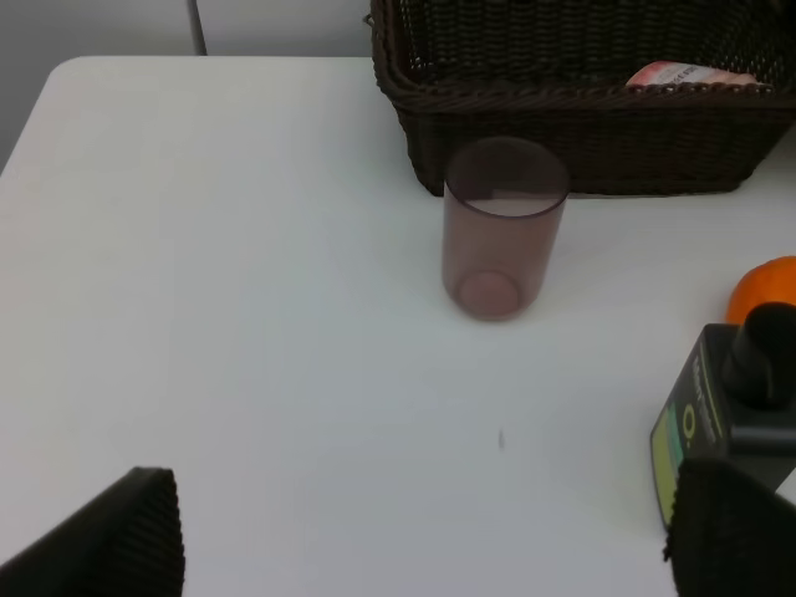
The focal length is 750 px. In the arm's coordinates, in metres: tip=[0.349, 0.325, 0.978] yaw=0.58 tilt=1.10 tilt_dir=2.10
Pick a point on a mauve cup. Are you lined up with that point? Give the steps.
Mauve cup: pixel (503, 230)
Spot straight below the gripper: below the image
Error right in the image: about 0.066 m
Error up in the image: about 0.229 m
Image right, in the arm's axes = (cos(yaw), sin(yaw)) = (cos(0.58), sin(0.58)) = (0.836, 0.548)
Image up, in the arm's axes = (-sin(yaw), cos(yaw)) = (-0.548, 0.836)
Move = error right * image right + error up * image up = 0.066 * (0.836, 0.548) + 0.229 * (-0.548, 0.836) = (-0.070, 0.228) m
Target = tip + move = (0.349, 0.325) + (-0.070, 0.228) = (0.279, 0.553) m
Distance to move = sqrt((-0.070)^2 + 0.228^2) = 0.239 m
Lined up (within 0.02 m)? 0.239 >= 0.02, so no
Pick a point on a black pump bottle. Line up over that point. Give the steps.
Black pump bottle: pixel (728, 418)
Spot straight below the gripper: below the image
Error right in the image: about 0.140 m
Error up in the image: about 0.103 m
Image right, in the arm's axes = (cos(yaw), sin(yaw)) = (cos(0.58), sin(0.58)) = (0.836, 0.548)
Image up, in the arm's axes = (-sin(yaw), cos(yaw)) = (-0.548, 0.836)
Move = error right * image right + error up * image up = 0.140 * (0.836, 0.548) + 0.103 * (-0.548, 0.836) = (0.061, 0.163) m
Target = tip + move = (0.349, 0.325) + (0.061, 0.163) = (0.410, 0.488) m
Distance to move = sqrt(0.061^2 + 0.163^2) = 0.174 m
Lined up before moving (within 0.02 m)? 0.174 >= 0.02, so no
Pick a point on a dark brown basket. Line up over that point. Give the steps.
Dark brown basket: pixel (586, 112)
Spot straight below the gripper: below the image
Error right in the image: about 0.127 m
Error up in the image: about 0.332 m
Image right, in the arm's axes = (cos(yaw), sin(yaw)) = (cos(0.58), sin(0.58)) = (0.836, 0.548)
Image up, in the arm's axes = (-sin(yaw), cos(yaw)) = (-0.548, 0.836)
Move = error right * image right + error up * image up = 0.127 * (0.836, 0.548) + 0.332 * (-0.548, 0.836) = (-0.076, 0.347) m
Target = tip + move = (0.349, 0.325) + (-0.076, 0.347) = (0.273, 0.672) m
Distance to move = sqrt((-0.076)^2 + 0.347^2) = 0.355 m
Lined up before moving (within 0.02 m)? 0.355 >= 0.02, so no
